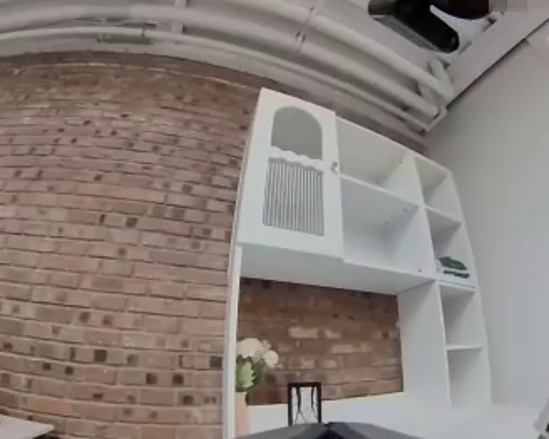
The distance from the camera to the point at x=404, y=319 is 0.916 m.
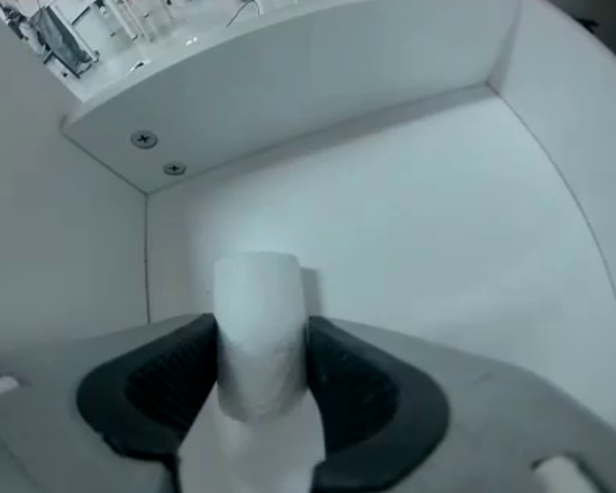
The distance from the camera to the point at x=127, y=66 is 1.134 m.
